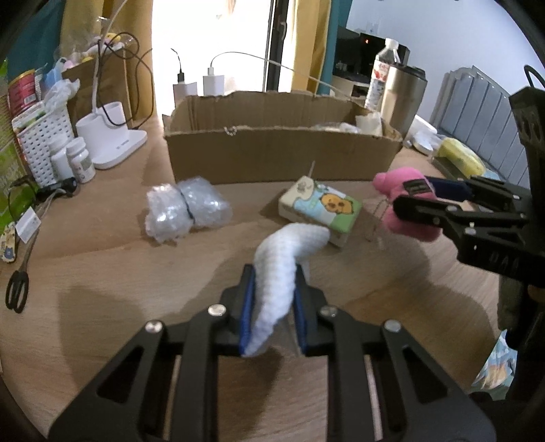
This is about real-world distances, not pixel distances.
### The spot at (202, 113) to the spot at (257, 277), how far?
My estimate is 0.25m.

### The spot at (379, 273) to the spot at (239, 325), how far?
My estimate is 0.13m.

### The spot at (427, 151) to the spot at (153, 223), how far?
My estimate is 0.47m.

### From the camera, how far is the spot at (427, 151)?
It's about 0.33m away.

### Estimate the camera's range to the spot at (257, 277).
0.10m, roughly.

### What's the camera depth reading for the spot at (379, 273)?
Approximately 0.16m.

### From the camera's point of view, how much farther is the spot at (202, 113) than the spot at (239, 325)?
That's about 0.18m.

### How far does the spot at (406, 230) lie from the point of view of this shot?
Around 0.13m.

